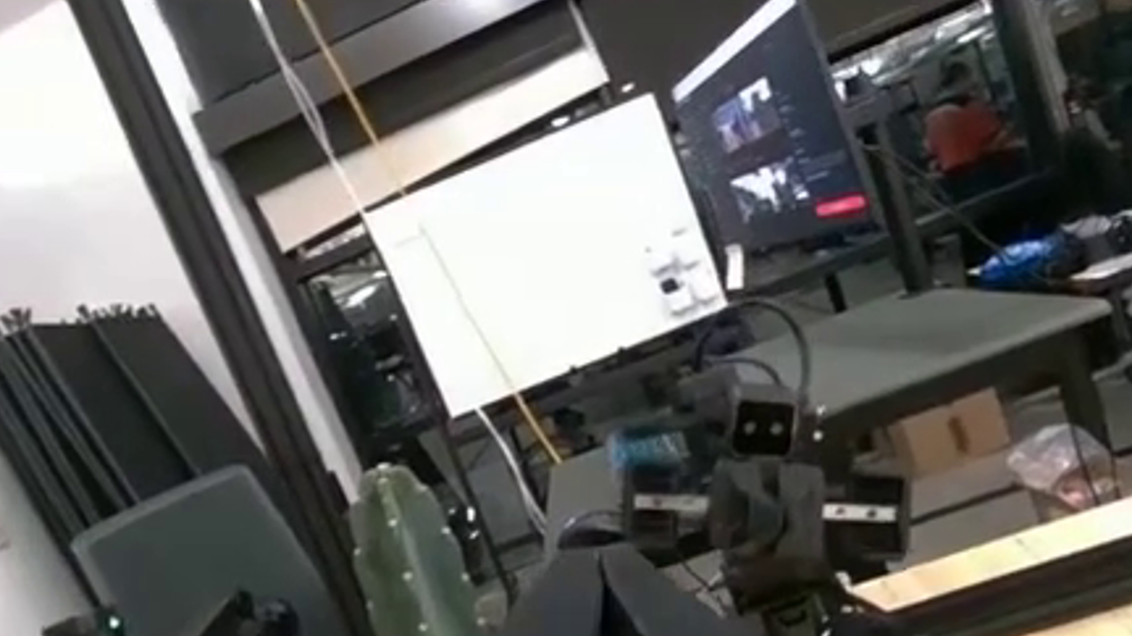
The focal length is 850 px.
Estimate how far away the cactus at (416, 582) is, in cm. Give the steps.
Physical size ≈ 6.2 cm
Edges: (369, 601), (462, 565)
Size in the image = √((462 - 369)² + (601 - 565)²) = 100 px
Depth = focal length × physical size / size in the image = 850 × 6.2 / 100 = 52.7 cm
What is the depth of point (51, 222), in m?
3.446
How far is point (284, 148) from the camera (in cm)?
370.7
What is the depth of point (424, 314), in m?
3.573
